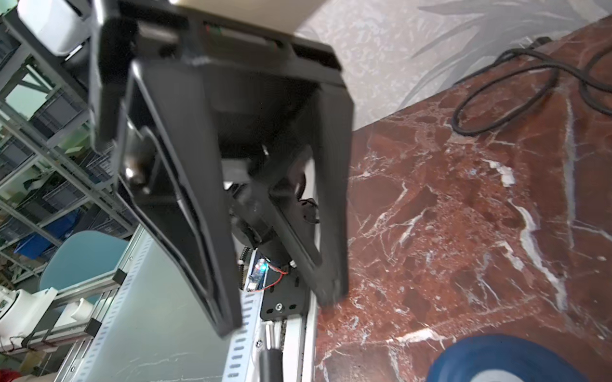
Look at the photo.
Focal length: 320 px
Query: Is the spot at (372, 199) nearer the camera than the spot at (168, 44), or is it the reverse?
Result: The nearer one is the spot at (168, 44).
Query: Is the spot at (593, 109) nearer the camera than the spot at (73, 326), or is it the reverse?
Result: The nearer one is the spot at (593, 109).
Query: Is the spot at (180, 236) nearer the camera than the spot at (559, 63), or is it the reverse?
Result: The nearer one is the spot at (180, 236).
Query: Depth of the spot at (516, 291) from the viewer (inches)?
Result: The spot at (516, 291) sits about 12.4 in away.
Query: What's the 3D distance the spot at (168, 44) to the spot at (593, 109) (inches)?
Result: Roughly 17.9 in in a straight line.
